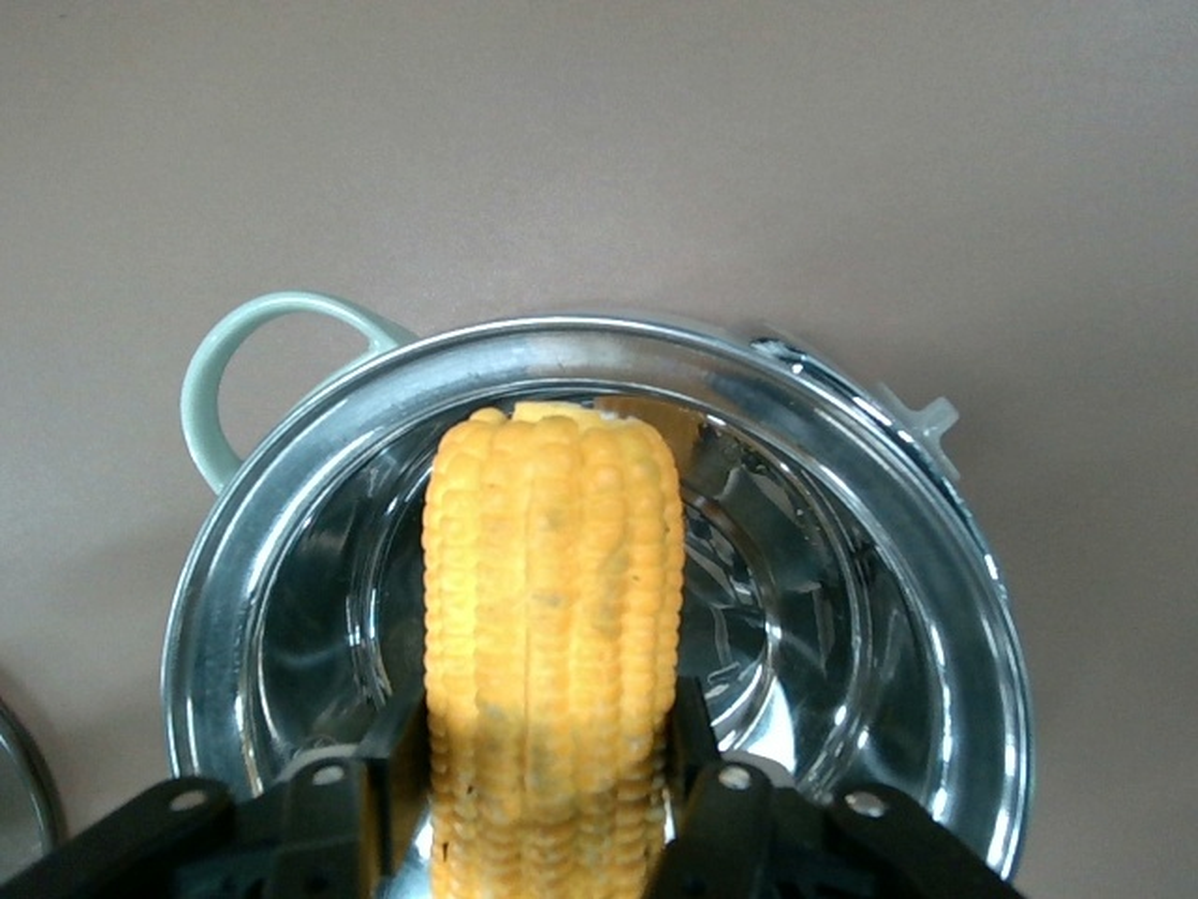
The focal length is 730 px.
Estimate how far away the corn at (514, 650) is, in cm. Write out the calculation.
True size: about 4.9 cm
Edges: (425, 650), (676, 650)
Size in the image = 676 - 425 = 251 px
Depth = focal length * true size / size in the image = 730 * 4.9 / 251 = 14.3 cm
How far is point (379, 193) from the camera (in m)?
0.315
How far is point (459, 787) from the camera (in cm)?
14.0
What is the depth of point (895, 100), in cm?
28.5
